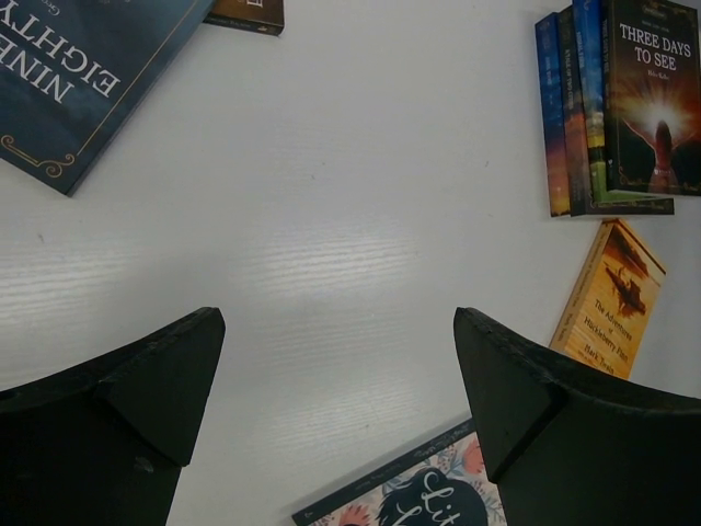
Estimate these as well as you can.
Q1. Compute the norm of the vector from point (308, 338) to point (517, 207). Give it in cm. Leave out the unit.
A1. 25.2

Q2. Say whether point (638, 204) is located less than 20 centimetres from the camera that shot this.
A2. Nope.

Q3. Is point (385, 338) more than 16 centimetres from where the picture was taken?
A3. Yep.

